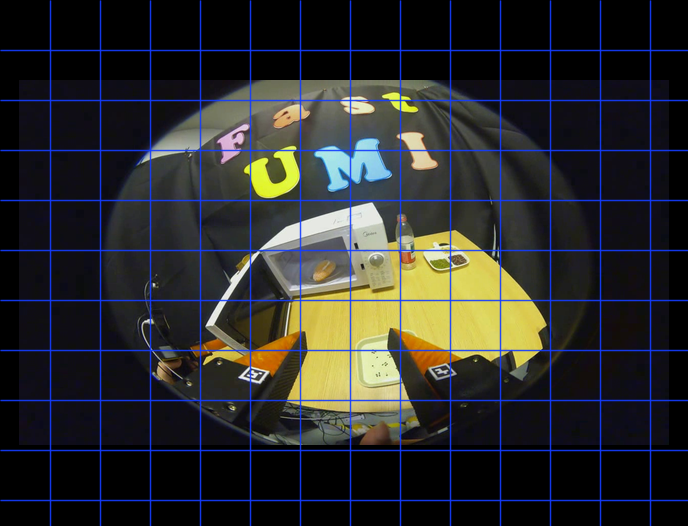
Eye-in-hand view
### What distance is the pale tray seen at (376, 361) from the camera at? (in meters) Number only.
0.308

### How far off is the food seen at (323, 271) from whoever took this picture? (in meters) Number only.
0.605

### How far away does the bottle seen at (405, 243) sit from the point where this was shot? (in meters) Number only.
0.511

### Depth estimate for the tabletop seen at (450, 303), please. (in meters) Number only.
0.374

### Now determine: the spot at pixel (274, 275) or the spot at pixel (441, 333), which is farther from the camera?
spot at pixel (274, 275)

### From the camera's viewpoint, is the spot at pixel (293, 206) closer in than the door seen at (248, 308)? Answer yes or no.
no

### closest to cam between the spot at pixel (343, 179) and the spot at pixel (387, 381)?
spot at pixel (387, 381)

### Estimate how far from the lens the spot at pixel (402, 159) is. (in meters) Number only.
0.634

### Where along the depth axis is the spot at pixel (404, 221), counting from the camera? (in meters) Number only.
0.483

